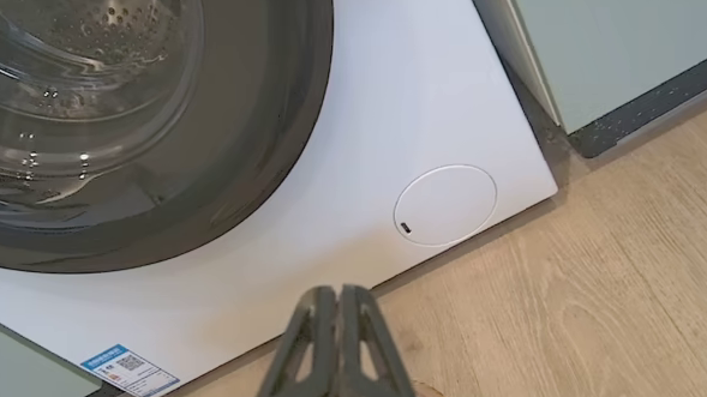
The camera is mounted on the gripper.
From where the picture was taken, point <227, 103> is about 50.0 cm away.
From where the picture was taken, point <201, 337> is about 71.9 cm away.
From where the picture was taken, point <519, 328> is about 61.0 cm away.
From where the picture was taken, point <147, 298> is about 66.0 cm away.
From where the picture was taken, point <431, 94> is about 55.0 cm away.
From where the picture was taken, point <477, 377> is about 59.8 cm away.
